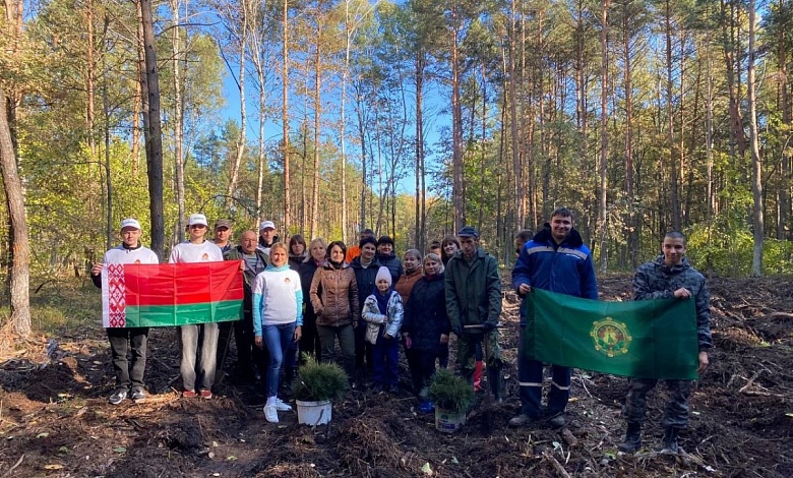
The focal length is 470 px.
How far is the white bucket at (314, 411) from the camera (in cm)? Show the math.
Edge pixels: (297, 413), (332, 413)
True size ≈ 36.2 cm
Size in the image = 332 − 297 = 35 px
Distance from the camera = focal length × true size / size in the image = 470 × 36.2 / 35 = 486.1 cm
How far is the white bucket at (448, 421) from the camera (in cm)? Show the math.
Edge pixels: (434, 419), (466, 419)
True size ≈ 32.2 cm
Size in the image = 466 − 434 = 32 px
Distance from the camera = focal length × true size / size in the image = 470 × 32.2 / 32 = 472.9 cm
